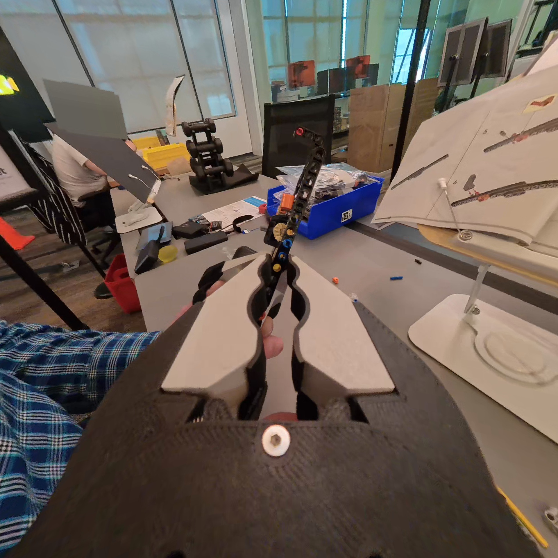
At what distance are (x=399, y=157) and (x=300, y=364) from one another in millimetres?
2080

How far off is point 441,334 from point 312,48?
6306mm

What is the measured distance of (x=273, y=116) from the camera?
1.433 m

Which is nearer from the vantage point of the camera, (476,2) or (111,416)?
(111,416)

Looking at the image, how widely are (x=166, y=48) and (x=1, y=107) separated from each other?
8.879 feet

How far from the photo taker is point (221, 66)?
14.084 feet

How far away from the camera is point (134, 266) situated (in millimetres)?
681

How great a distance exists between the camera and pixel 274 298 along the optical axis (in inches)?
8.33

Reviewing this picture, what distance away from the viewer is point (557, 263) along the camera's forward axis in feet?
0.700

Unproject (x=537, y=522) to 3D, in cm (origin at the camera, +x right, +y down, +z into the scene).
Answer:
(23.4, 22.0, 21.2)

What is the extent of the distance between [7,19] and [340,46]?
529.3cm

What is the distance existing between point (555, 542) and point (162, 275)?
2.325ft

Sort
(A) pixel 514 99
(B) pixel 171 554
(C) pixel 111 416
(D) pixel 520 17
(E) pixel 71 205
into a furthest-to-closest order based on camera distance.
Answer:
1. (D) pixel 520 17
2. (E) pixel 71 205
3. (A) pixel 514 99
4. (C) pixel 111 416
5. (B) pixel 171 554

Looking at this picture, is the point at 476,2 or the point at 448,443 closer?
the point at 448,443

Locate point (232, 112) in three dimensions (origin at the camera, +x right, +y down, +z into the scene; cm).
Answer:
(-93.9, -337.4, 474.0)

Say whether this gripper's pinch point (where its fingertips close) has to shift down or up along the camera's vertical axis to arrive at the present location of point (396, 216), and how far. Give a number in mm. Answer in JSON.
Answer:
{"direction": "up", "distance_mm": 82}

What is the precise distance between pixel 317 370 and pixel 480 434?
1.084 ft

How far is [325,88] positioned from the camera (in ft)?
15.733

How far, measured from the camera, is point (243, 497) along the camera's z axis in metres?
0.042

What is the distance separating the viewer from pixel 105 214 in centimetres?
191.0

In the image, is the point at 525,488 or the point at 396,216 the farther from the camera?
the point at 396,216

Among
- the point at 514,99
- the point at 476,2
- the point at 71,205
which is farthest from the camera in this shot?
the point at 476,2

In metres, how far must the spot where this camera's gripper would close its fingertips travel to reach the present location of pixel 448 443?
0.119

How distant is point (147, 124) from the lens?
4.126 metres

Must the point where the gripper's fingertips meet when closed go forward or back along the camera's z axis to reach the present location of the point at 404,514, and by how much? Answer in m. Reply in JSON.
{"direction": "back", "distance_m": 0.112}

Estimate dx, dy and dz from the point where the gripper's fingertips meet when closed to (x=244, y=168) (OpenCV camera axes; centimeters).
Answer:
(-21.0, -64.7, 125.7)

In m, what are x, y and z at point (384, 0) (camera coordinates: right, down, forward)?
(2.018, -5.336, 4.484)
